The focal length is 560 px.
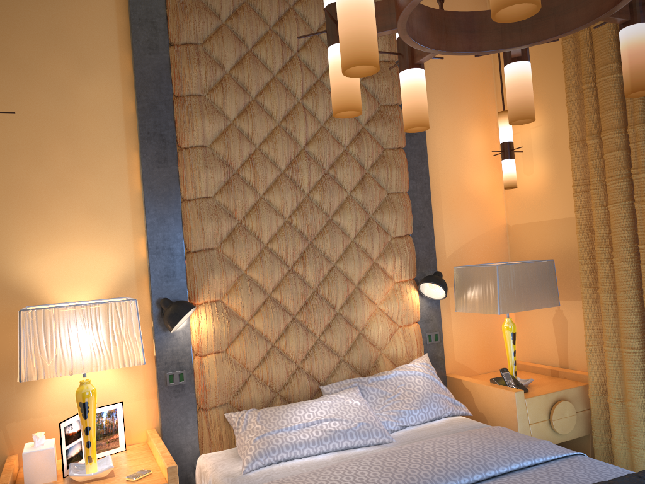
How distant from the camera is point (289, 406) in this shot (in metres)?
3.12

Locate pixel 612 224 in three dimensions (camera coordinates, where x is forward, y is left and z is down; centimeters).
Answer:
(312, -162, -17)

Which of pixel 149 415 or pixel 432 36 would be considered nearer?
pixel 432 36

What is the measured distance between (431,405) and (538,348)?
1.15 metres

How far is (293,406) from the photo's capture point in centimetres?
311

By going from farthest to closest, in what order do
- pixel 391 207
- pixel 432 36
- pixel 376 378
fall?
pixel 391 207 → pixel 376 378 → pixel 432 36

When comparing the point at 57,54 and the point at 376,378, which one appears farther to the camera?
the point at 376,378

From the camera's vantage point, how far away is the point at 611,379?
320 centimetres

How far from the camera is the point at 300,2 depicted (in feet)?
11.4

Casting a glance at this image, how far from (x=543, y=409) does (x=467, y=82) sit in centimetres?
232

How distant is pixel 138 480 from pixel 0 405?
872mm

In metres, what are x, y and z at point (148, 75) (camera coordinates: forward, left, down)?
(3.09, 0.96, -0.98)

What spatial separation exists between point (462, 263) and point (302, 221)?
1.30 metres

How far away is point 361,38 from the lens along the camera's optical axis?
123 cm

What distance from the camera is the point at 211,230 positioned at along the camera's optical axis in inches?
124

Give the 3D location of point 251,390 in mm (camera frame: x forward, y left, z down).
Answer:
(3201, 406, 783)

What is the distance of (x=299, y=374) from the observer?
10.9 feet

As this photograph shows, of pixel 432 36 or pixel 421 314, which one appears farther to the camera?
pixel 421 314

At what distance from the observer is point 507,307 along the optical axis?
3.33 metres

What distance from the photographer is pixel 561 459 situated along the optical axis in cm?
256

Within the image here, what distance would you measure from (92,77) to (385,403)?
2452 mm

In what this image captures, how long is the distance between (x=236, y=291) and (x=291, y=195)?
665 millimetres

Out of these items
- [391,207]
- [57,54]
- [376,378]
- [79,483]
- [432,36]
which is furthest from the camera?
[391,207]
